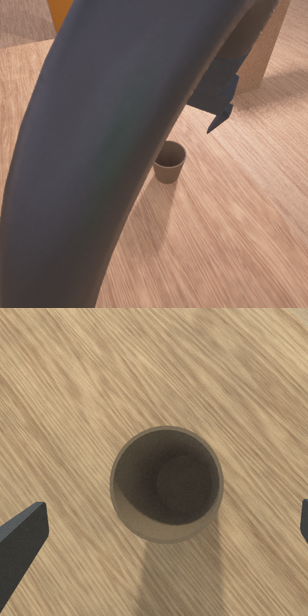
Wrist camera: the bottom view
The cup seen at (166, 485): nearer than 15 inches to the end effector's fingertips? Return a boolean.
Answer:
True
